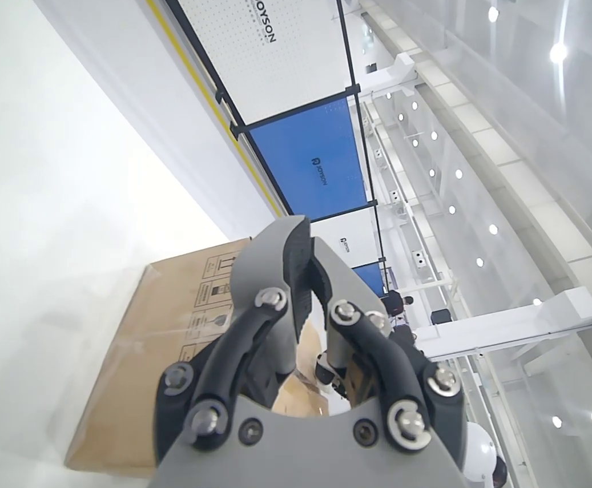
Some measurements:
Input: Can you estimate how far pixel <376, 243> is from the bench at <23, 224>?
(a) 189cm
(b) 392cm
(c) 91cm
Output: b
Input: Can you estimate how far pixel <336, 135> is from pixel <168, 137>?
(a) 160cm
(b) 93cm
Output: a
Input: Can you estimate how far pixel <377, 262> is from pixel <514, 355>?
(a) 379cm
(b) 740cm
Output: b
